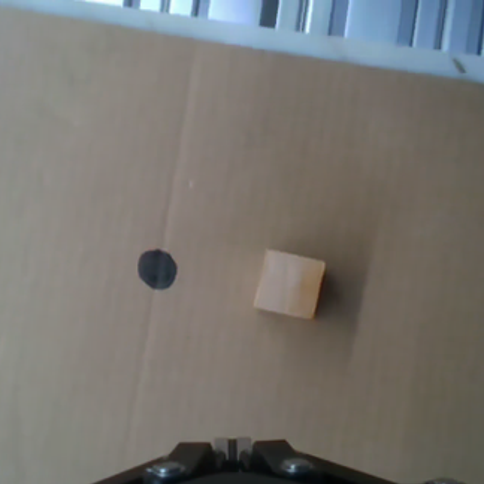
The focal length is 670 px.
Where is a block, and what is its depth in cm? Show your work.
Pixel: (292, 275)
Edges: (261, 278), (319, 291)
Span in pixels = √((319 − 261)² + (291 − 278)²) = 59 px
Actual span ≈ 3.1 cm
Distance = focal length × actual span / span in pixels = 670 × 3.1 / 59 = 35.2 cm
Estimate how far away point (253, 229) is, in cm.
36.5
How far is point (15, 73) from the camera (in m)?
0.375
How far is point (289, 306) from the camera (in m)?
0.349
